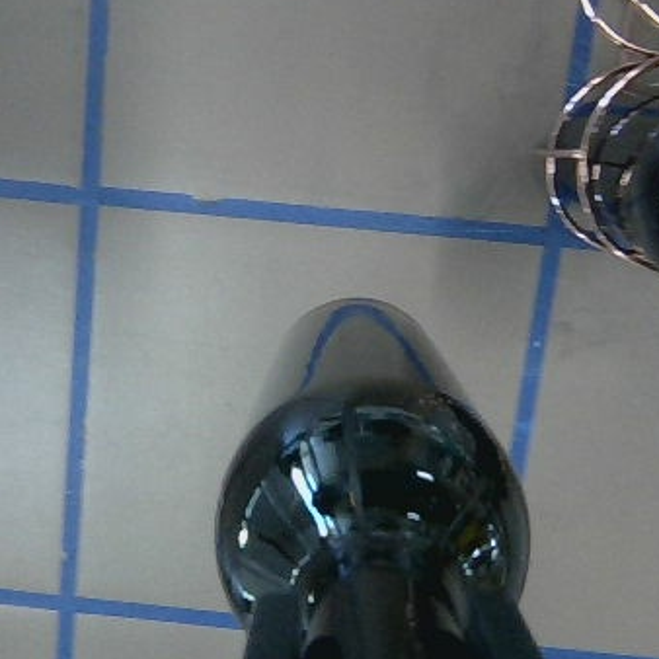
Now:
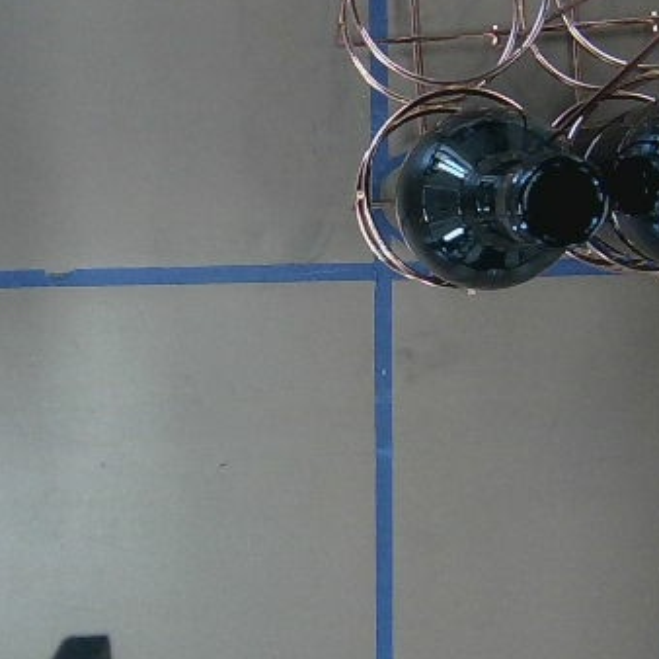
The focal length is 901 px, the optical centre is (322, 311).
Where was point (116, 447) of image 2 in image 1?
[244, 388]
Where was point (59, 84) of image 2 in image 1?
out of view
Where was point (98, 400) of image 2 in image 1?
[232, 338]
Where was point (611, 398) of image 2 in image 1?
out of view
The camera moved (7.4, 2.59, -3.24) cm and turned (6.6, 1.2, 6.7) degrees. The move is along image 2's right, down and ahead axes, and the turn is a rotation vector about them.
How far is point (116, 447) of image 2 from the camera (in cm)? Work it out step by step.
Match in image 1: (244, 388)
Lens distortion: small
Corrected for the turn = (244, 388) rotated by (-6.6, -1.2, -6.7) degrees = (239, 504)
Parallax in x = 239 - 116 = 123 px
Pixels from centre = 239 - 322 = -83 px
Depth = (focal length · move right - pixels from centre · move ahead) / parallax = (901 · 7.4 - (-83) · (-3.24)) / 123 = (6667.4 - 268.92) / 123 = 6398.48 / 123 = 52.0 cm
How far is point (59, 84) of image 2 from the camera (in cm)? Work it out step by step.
Match in image 1: out of view, so can't triangulate
Depth by eye ≈ 49.8 cm
